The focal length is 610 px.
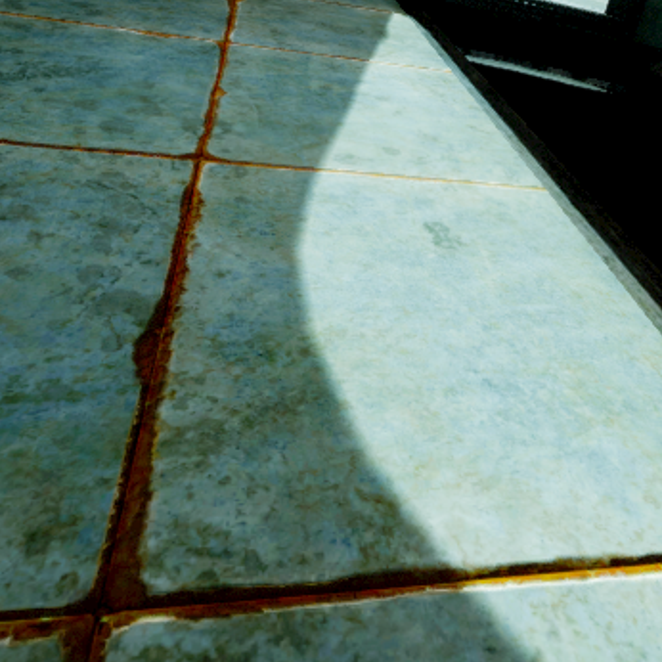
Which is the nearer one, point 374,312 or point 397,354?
point 397,354

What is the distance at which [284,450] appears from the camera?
1.28 m

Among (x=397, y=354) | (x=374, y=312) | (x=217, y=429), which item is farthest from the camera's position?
(x=374, y=312)

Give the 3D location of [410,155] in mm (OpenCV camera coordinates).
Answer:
(345, -750, 2514)

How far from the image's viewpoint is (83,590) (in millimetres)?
1045

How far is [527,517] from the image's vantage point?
3.93 feet

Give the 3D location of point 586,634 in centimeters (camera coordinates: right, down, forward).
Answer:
(43, 50, 104)

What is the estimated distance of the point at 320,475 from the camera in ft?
4.06

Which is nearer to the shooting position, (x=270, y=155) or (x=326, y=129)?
(x=270, y=155)

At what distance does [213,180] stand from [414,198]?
0.71 m

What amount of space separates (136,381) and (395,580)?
0.68 metres

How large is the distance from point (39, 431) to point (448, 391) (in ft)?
2.77

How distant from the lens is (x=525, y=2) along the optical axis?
231 inches

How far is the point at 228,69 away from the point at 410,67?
1.16 metres

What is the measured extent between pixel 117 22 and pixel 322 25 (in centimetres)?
136

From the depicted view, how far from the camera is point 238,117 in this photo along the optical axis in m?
2.60

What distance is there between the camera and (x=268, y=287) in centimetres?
169

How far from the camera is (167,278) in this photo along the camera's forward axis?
1.68 metres

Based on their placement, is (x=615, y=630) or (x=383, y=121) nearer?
(x=615, y=630)

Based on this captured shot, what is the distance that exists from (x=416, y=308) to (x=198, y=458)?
0.72 metres

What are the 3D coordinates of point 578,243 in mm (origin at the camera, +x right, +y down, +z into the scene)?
(894, -314, 2081)

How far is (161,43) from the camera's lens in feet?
10.8

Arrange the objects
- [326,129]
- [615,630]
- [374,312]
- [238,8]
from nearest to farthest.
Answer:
[615,630] → [374,312] → [326,129] → [238,8]
